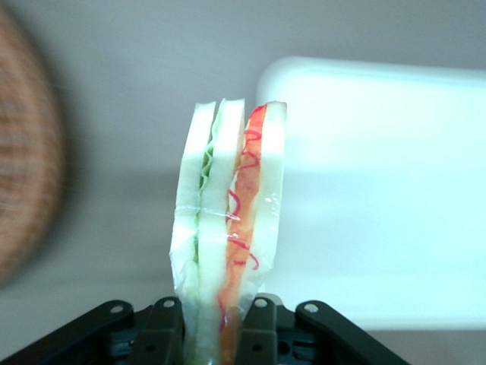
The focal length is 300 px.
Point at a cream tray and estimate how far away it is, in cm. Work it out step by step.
Pixel: (379, 198)
Opposite edges: (371, 63), (371, 329)
Size in pixels = 329 − 63 = 266 px
True size ≈ 27.5 cm
Distance = focal length × true size / size in pixels = 300 × 27.5 / 266 = 31.0 cm
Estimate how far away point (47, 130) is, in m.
0.209
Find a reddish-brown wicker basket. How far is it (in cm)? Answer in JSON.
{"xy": [26, 198], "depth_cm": 23.5}
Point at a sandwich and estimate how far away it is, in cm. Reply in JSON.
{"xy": [227, 229], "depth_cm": 13.0}
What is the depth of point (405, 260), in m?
0.308
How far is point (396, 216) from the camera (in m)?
0.297
